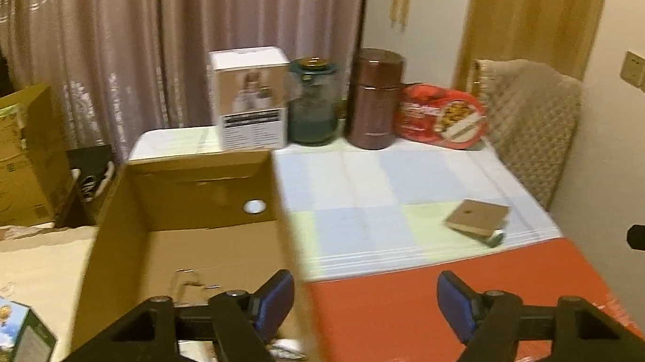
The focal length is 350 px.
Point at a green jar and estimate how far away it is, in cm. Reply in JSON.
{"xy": [313, 103], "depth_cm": 66.2}
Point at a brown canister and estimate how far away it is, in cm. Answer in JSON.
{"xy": [376, 100], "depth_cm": 67.8}
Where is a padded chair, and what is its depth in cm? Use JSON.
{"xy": [531, 119], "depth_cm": 90.2}
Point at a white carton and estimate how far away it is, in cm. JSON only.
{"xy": [252, 105], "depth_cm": 60.5}
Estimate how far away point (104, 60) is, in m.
1.17
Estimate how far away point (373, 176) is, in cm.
65.8
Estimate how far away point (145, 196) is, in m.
0.42
